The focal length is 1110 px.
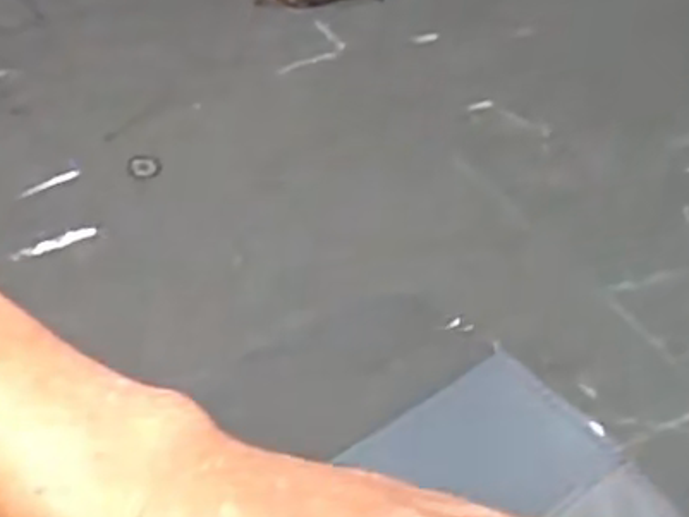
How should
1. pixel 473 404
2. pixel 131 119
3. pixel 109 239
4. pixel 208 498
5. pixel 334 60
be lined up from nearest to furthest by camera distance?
pixel 208 498
pixel 473 404
pixel 109 239
pixel 131 119
pixel 334 60

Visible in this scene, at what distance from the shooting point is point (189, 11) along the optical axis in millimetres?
474

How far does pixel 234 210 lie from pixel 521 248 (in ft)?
0.328

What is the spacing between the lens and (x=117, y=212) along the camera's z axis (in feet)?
1.234

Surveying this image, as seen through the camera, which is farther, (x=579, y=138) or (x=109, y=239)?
(x=579, y=138)

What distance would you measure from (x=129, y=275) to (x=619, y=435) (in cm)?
15.8

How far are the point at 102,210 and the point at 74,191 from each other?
14 mm

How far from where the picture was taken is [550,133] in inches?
17.00

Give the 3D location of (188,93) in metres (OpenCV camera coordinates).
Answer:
(-0.061, -0.065, 0.431)

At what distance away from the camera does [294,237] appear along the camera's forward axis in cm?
37.1

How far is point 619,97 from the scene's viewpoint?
0.445m

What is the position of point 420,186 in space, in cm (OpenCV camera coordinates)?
(2.7, -2.6, 39.9)

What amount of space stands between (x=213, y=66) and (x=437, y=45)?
0.096 meters

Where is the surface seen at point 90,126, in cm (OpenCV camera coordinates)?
(-9.5, -4.9, 40.7)

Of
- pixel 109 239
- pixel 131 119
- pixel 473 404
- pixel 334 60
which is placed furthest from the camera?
pixel 334 60

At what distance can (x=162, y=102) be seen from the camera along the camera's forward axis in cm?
42.4

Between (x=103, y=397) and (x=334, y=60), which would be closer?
(x=103, y=397)

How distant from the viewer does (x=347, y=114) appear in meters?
0.429

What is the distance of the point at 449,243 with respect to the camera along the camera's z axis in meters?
0.379

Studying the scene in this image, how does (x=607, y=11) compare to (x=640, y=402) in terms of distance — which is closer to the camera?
(x=640, y=402)

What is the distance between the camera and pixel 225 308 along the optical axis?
34.6cm

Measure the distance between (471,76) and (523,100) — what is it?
0.024 m
